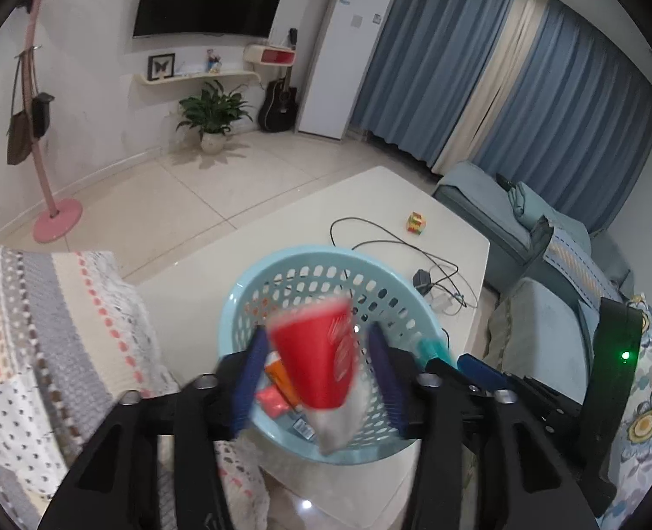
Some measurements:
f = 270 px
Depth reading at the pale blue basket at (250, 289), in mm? 290 mm
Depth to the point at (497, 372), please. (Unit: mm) 167 mm
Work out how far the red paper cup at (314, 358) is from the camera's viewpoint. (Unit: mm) 101 mm
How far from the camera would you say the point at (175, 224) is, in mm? 1153 mm
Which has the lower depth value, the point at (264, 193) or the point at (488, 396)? the point at (488, 396)
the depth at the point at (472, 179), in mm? 1523 mm
